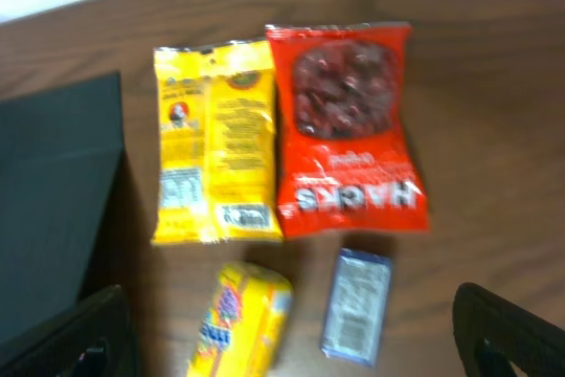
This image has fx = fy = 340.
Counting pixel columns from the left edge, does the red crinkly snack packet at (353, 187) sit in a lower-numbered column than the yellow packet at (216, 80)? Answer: No
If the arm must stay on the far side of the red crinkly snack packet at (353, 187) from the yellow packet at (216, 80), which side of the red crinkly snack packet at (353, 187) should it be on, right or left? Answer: Right
